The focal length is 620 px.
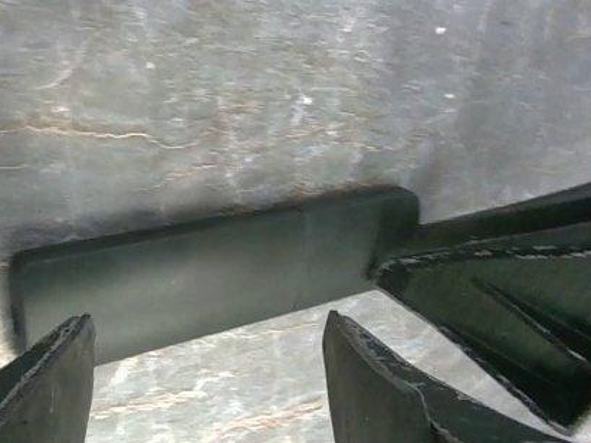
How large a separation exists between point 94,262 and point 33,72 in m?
0.053

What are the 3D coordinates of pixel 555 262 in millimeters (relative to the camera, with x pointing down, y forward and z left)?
(13, 196, -77)

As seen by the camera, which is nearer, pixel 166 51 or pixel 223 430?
pixel 166 51

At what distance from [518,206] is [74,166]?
15.6 centimetres

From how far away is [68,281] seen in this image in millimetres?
166

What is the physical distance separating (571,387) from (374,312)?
0.268ft

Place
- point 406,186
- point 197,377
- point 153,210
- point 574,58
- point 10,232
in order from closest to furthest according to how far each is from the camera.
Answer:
1. point 10,232
2. point 153,210
3. point 197,377
4. point 406,186
5. point 574,58

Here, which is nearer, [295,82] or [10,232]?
[10,232]

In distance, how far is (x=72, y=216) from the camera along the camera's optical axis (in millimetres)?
169

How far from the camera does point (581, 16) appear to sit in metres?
0.289

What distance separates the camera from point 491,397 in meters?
0.342

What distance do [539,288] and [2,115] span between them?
0.165 m

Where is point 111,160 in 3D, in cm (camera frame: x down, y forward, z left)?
(-1.7, 17.2, 5.3)

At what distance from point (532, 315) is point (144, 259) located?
122 mm

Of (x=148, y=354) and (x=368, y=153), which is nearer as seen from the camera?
(x=148, y=354)

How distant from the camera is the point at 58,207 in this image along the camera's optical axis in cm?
16.6

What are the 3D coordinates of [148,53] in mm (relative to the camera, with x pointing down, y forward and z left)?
(-46, 171, 41)

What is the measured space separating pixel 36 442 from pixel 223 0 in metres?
0.133

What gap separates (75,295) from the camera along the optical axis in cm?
16.9

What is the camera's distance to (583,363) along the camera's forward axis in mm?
195

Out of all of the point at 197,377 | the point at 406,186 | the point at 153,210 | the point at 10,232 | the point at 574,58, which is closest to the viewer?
the point at 10,232

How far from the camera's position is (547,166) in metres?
0.308

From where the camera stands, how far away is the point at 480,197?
28.4 cm
